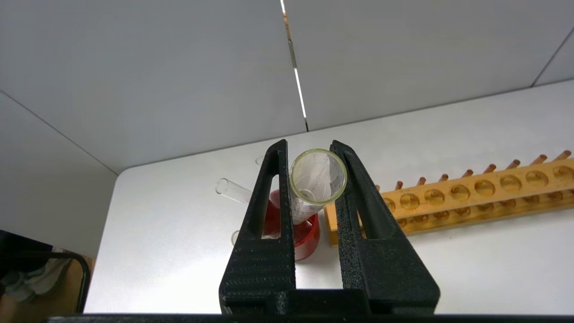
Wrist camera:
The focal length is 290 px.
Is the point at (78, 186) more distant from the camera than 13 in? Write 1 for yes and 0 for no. 1
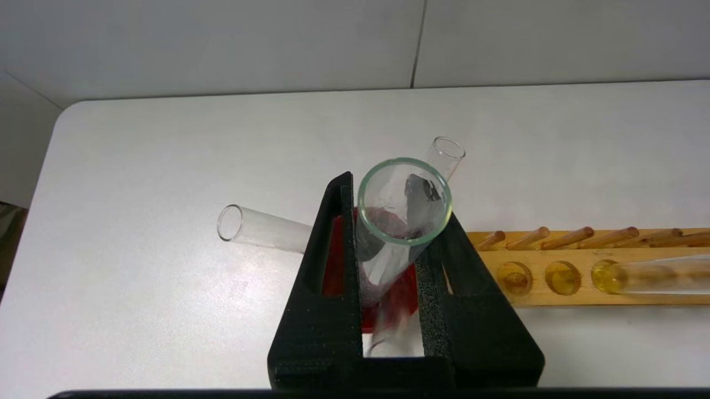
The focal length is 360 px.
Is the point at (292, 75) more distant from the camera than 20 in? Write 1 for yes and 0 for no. 0
